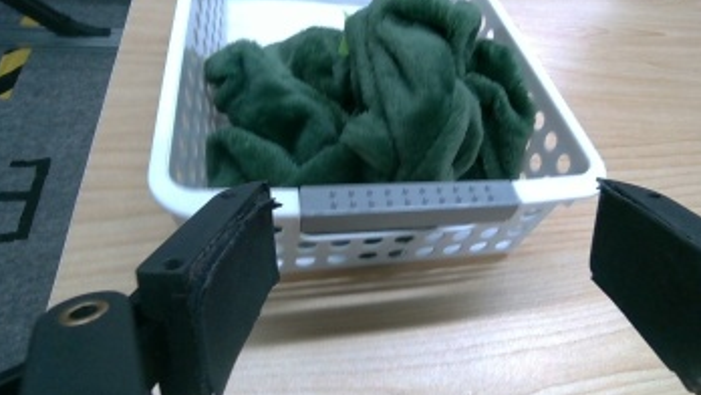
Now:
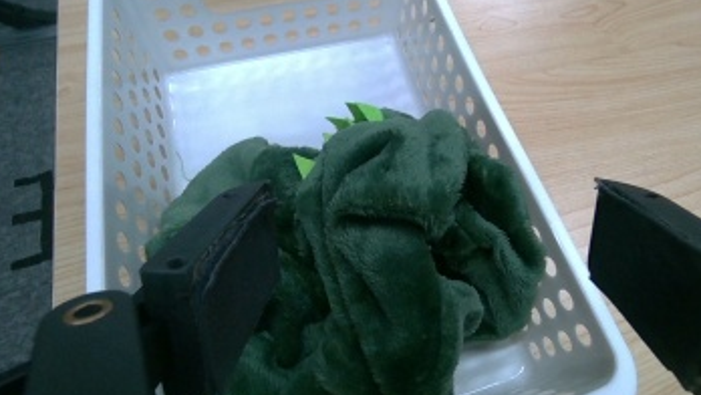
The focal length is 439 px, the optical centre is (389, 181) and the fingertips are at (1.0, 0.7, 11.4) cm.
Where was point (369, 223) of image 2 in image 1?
[407, 24]
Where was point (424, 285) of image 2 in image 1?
[443, 65]
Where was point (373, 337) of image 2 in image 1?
[398, 100]
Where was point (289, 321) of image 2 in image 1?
[315, 135]
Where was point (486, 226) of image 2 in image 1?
[489, 82]
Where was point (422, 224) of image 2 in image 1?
[448, 26]
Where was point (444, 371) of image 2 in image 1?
[451, 131]
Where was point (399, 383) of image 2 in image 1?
[414, 134]
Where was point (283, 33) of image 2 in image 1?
out of view
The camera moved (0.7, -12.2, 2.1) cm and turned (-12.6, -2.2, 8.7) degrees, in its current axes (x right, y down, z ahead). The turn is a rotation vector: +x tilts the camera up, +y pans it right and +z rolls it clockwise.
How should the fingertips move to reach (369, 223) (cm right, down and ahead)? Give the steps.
Match in image 1: (407, 24)
Lens distortion: small
With the camera's turn undone = (407, 24) rotated by (12.6, 2.2, -8.7) degrees = (392, -99)
Parallax in y = -99 - 223 = -322 px
Pixels from centre = -99 - 181 = -280 px
Depth = (focal length × move down - pixels from centre × move ahead) / parallax = (439 × (-12.2) - (-280) × 2.1) / (-322) = (-5355.8 - (-588)) / (-322) = -4767.8 / (-322) = 14.8 cm
Right of the camera = (x - centre x) × depth / focal length = (369 - 389) × 14.8 / 439 = -0.7 cm
Down from the camera = (y - centre y) × depth / focal length = (223 - 181) × 14.8 / 439 = 1.4 cm
Offset = (right, down, depth) - fingertips = (-0.7, 1.4, 14.8) - (1.0, 0.7, 11.4) = (-1.7, 0.7, 3.4) cm
Between the fingers? no
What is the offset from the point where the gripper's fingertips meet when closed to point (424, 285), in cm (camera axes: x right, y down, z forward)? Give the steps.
Match in image 1: (443, 65)
Lens distortion: small
With the camera's turn undone = (443, 65) rotated by (12.6, 2.2, -8.7) degrees = (438, -56)
Parallax in y = -56 - 285 = -341 px
Pixels from centre = -56 - 181 = -237 px
Depth = (focal length × move down - pixels from centre × move ahead) / parallax = (439 × (-12.2) - (-237) × 2.1) / (-341) = (-5355.8 - (-497.7)) / (-341) = -4858.1 / (-341) = 14.2 cm
Right of the camera = (x - centre x) × depth / focal length = (424 - 389) × 14.2 / 439 = 1.1 cm
Down from the camera = (y - centre y) × depth / focal length = (285 - 181) × 14.2 / 439 = 3.4 cm
Offset = (right, down, depth) - fingertips = (1.1, 3.4, 14.2) - (1.0, 0.7, 11.4) = (0.1, 2.7, 2.8) cm
Between the fingers? no
